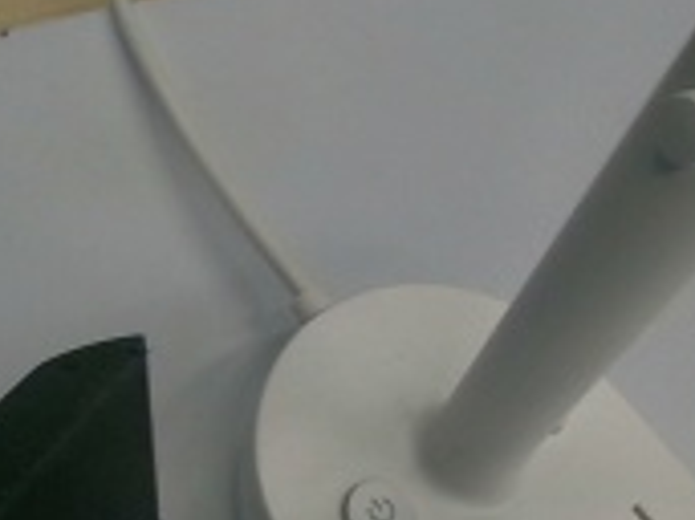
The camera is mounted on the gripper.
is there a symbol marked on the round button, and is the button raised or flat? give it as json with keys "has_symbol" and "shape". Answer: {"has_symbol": true, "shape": "raised"}
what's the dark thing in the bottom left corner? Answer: a dark green flat piece with a pointed corner
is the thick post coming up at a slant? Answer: yes, it slants up toward the right.
If I'm looking through this camera, how far away is the stem seen at (619, 233)? Answer: 0.132 m
What depth does the camera see the point at (314, 123) at? Answer: 0.304 m
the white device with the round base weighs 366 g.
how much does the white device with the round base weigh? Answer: it weighs 366 g.
Find which of the point at (115, 58) and the round power button seen at (375, 517) lies farther from the camera. Answer: The point at (115, 58)
